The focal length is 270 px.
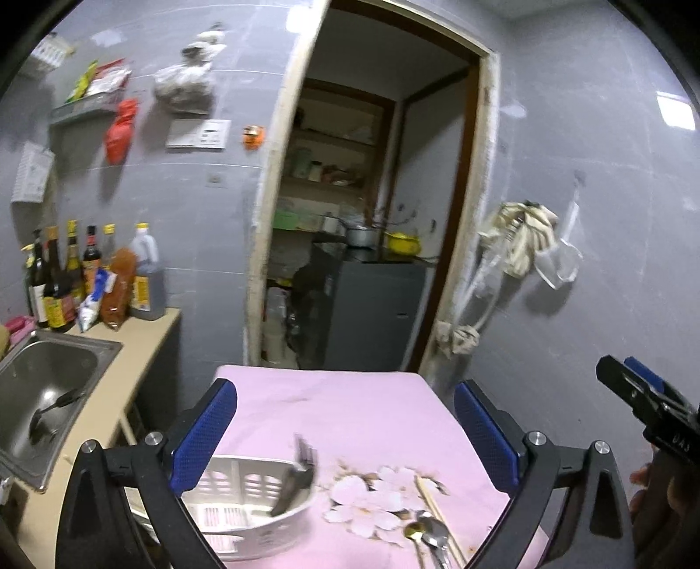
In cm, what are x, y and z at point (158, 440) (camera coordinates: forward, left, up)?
(6.2, 6.0, -4.3)

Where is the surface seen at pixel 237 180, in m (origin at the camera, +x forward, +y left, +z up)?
(0.622, 0.289, 0.333)

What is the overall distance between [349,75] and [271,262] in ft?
5.30

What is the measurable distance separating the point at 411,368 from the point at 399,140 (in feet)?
5.30

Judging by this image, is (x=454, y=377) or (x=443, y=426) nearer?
(x=443, y=426)

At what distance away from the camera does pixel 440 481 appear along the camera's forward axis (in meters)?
0.34

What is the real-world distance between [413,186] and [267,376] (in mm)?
1507

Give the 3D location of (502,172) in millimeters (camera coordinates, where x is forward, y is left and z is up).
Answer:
(815, -601, 510)

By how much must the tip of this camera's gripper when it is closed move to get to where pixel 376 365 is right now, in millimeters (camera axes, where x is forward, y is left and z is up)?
(1339, -171, -302)

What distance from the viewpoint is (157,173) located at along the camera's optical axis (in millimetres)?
535

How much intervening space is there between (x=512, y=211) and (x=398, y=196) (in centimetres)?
113.7

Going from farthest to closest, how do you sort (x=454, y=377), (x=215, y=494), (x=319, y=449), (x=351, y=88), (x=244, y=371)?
(x=351, y=88) → (x=454, y=377) → (x=244, y=371) → (x=319, y=449) → (x=215, y=494)

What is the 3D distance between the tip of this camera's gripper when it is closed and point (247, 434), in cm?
31.3

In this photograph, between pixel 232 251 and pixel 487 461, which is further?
pixel 232 251

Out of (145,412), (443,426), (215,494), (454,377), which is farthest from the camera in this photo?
(454,377)

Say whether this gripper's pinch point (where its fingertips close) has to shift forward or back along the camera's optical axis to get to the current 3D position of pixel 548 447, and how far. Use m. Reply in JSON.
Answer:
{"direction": "back", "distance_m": 0.072}

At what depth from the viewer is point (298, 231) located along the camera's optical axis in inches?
76.95

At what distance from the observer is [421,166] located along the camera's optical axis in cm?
146.8

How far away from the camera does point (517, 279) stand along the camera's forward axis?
31.79 inches

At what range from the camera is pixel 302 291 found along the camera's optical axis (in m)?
1.73

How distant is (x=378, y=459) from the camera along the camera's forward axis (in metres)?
0.37

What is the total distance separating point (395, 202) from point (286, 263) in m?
0.92

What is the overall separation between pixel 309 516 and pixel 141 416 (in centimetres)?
90.0

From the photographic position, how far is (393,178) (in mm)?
1817

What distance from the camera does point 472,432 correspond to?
0.09 meters

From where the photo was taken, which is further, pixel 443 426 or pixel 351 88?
pixel 351 88

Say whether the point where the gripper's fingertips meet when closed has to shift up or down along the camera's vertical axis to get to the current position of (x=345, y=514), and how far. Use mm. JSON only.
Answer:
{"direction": "down", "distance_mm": 232}
